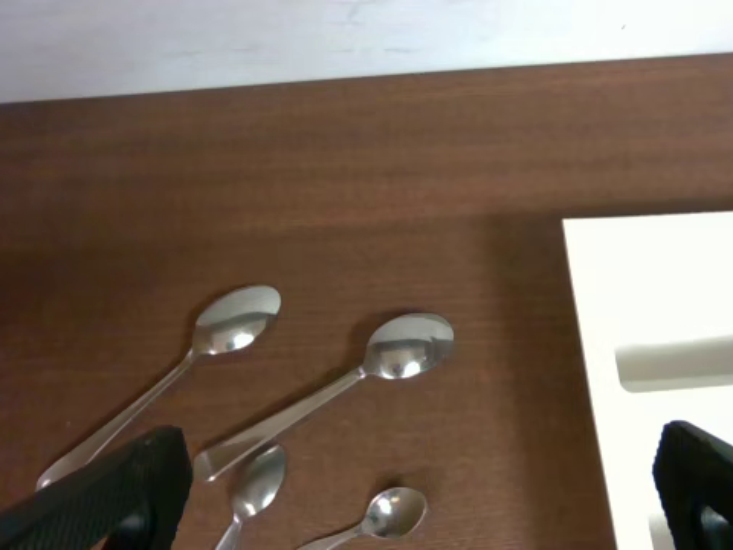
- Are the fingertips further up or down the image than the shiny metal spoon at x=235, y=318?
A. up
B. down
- B
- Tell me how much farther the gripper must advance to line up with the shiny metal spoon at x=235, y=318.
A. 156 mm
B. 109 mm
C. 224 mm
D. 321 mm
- C
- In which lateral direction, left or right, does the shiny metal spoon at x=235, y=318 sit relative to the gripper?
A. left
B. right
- A
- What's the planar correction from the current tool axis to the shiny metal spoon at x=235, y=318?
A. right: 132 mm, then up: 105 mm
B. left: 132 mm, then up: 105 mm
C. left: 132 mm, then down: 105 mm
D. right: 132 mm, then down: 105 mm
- C
